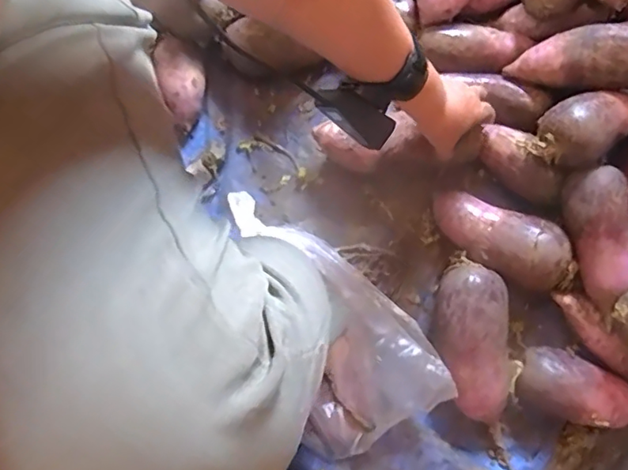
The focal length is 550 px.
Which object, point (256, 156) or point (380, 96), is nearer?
point (380, 96)

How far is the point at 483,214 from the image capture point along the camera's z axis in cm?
60.8

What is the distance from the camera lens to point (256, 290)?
26.1 cm

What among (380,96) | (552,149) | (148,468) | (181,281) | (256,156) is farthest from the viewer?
(256,156)

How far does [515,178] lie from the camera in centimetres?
61.1

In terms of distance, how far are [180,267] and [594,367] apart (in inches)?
19.60

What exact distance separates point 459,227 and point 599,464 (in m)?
0.300

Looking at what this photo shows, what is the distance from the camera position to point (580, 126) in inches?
20.65

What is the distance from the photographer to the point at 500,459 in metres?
0.597

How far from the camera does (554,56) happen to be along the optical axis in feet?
1.868

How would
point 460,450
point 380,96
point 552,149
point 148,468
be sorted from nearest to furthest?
1. point 148,468
2. point 380,96
3. point 552,149
4. point 460,450

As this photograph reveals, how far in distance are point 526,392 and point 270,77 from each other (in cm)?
46.9

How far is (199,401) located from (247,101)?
553mm

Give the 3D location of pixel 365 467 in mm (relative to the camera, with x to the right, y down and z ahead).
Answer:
(60, 252, 624)

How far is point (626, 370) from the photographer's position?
1.832 ft

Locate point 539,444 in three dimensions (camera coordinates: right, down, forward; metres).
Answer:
(0.247, 0.228, 0.593)

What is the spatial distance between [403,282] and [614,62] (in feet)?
1.114

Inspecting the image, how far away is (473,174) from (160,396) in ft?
1.742

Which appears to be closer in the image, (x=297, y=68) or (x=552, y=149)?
(x=552, y=149)

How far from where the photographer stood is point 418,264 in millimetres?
649

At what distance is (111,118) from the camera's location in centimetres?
28.7

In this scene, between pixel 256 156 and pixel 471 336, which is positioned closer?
pixel 471 336

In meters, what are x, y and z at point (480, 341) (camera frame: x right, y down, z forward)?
(0.168, 0.106, 0.543)
